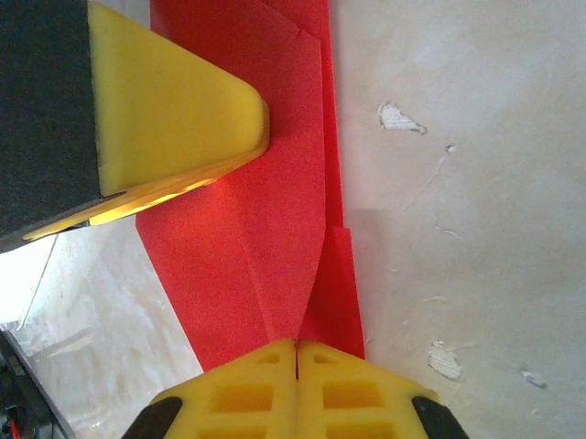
Query: At what distance from the camera does the spot at pixel <76, 34> appear? Answer in a sentence.
Result: The spot at pixel <76, 34> sits about 6.5 cm away.
Query: Tell me the distance from the viewpoint to the spot at pixel <169, 401>. Answer in a sentence.
Result: It's 6.3 cm away.
Query: The spot at pixel <502, 411> — depth? Answer in a sentence.
Result: It's 7.0 cm away.
Query: camera distance: the spot at pixel <567, 315> less than the spot at pixel <392, 207>?
Result: Yes
Query: Camera-to-spot at pixel <233, 354> range? Answer in a sentence.
Result: I'd say 12.0 cm.
Query: What distance separates the spot at pixel <91, 135> from the camera? Answer in a sentence.
Result: That's 6.6 cm.
